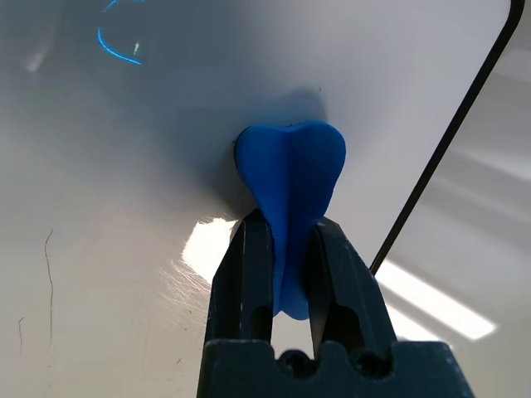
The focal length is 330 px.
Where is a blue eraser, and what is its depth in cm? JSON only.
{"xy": [290, 174], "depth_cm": 10.7}
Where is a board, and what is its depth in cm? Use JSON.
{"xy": [125, 166], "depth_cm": 11.0}
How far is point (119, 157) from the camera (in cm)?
10.9
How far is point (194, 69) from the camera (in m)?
0.103
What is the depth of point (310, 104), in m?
0.123
